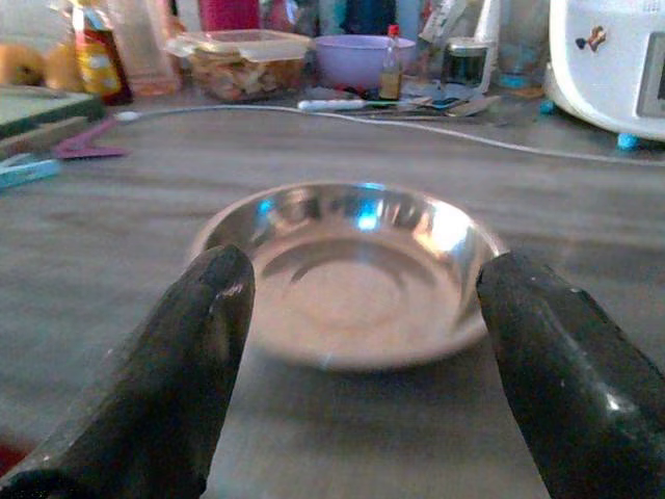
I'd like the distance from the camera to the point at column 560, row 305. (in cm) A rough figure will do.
It's about 7 cm away.
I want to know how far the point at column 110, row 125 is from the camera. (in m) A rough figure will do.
The camera is 0.45 m from the point at column 110, row 125.
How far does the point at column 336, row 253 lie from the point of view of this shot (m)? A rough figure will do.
That's 0.22 m.
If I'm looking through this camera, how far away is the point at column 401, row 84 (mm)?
Somewhere near 532 mm.
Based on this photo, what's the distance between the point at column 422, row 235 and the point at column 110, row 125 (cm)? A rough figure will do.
Roughly 38 cm in a straight line.
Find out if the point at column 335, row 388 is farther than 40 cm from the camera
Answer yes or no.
no
